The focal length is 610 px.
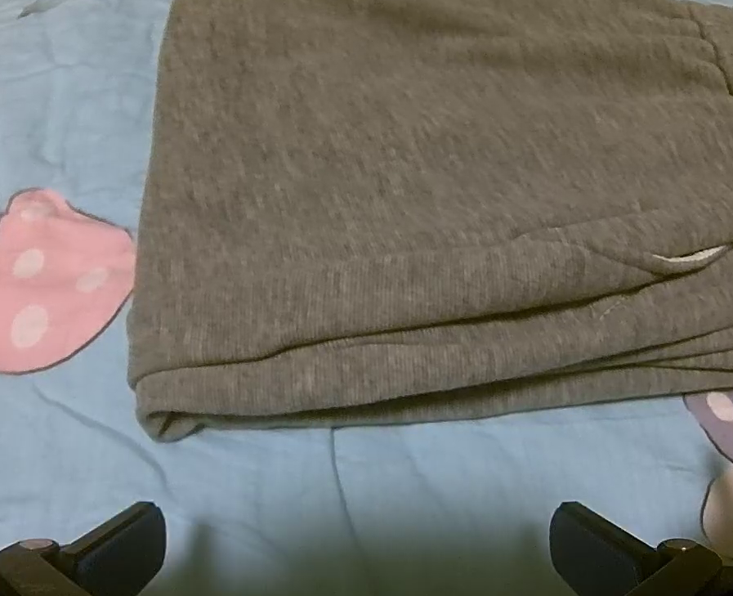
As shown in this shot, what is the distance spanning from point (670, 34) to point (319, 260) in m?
0.204

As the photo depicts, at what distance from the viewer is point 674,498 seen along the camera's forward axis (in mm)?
187

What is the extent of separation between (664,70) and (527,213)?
11.4cm

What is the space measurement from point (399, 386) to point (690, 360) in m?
0.111

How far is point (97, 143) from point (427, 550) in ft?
0.831

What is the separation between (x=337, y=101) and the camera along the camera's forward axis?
0.679ft

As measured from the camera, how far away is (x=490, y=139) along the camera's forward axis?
0.212 meters

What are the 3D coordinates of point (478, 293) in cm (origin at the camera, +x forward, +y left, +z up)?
(18.4, -3.4, 0.2)

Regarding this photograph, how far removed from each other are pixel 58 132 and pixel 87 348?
145 mm

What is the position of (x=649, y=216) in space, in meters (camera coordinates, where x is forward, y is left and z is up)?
(0.199, -0.100, 0.031)

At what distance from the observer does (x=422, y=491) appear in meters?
0.190

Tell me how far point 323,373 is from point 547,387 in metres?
0.078

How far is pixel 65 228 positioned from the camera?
0.258 m

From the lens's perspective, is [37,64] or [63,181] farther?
[37,64]

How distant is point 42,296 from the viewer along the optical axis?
236mm

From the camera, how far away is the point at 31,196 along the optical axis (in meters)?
0.269

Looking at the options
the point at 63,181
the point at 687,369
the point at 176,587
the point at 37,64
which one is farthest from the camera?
the point at 37,64

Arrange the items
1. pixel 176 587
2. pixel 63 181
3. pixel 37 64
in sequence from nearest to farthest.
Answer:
pixel 176 587
pixel 63 181
pixel 37 64

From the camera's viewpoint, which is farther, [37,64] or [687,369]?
[37,64]

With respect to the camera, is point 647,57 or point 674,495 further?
point 647,57

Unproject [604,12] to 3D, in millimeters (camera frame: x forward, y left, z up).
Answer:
(251, -111, 137)

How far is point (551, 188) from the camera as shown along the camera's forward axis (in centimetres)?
20.5

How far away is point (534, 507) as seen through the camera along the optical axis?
0.614ft
